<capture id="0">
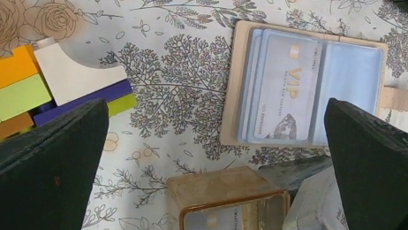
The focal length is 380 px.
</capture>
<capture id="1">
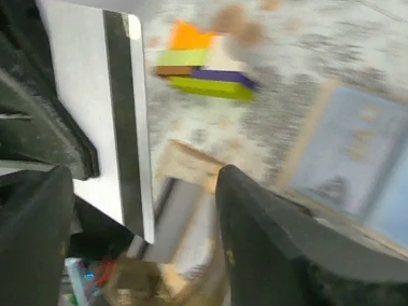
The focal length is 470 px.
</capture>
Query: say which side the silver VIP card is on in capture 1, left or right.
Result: right
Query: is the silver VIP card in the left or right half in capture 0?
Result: right
